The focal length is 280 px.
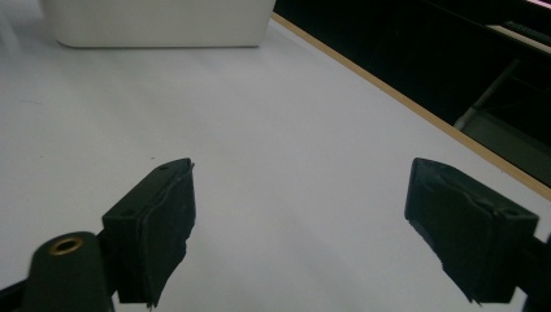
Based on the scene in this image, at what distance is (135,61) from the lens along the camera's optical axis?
30.7 cm

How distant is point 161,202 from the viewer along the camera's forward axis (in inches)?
2.83

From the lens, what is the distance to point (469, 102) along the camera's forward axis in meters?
1.47

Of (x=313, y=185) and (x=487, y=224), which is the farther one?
(x=313, y=185)

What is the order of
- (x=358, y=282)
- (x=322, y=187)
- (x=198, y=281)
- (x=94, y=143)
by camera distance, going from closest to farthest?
1. (x=198, y=281)
2. (x=358, y=282)
3. (x=94, y=143)
4. (x=322, y=187)

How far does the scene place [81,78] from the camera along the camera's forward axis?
0.850 feet

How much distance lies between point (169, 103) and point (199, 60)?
10.5cm

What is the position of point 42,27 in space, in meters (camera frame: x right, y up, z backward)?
(-0.251, 0.138, -0.303)

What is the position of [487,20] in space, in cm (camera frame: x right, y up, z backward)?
(109.6, 69.8, -144.3)

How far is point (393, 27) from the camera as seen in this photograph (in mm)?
1368

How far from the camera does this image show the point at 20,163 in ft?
0.59

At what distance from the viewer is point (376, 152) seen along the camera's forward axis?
310 mm

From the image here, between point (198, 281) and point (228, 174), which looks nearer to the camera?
point (198, 281)

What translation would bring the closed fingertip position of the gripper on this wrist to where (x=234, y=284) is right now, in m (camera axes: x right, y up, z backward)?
(-0.032, -0.068, -0.050)

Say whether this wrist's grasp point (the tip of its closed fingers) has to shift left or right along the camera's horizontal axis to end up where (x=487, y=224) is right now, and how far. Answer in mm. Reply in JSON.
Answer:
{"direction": "right", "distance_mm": 39}

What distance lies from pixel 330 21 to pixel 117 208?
1680mm

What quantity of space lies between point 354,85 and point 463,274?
399mm

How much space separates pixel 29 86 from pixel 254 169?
7.81 inches

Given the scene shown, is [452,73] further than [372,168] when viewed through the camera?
Yes

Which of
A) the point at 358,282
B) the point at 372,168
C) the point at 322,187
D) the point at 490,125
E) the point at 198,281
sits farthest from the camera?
the point at 490,125

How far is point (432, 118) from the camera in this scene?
478 millimetres

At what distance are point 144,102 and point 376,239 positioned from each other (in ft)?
0.77

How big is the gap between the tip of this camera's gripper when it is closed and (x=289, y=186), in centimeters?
12.3

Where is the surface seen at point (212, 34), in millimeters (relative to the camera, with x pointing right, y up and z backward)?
(-82, 159, -369)

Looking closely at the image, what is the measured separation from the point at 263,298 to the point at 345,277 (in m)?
0.06

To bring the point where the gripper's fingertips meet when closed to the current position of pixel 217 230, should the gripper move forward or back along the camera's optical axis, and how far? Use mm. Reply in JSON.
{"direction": "forward", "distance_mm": 73}

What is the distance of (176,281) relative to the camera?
0.15 m
